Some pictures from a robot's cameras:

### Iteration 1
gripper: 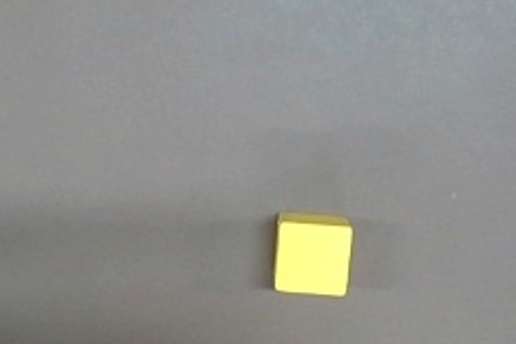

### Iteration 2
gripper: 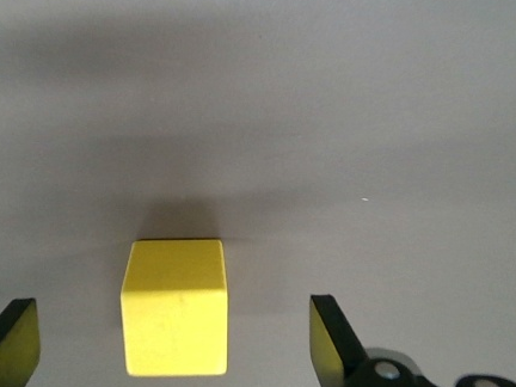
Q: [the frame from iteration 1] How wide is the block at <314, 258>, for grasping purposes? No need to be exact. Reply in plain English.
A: My estimate is 5 cm.
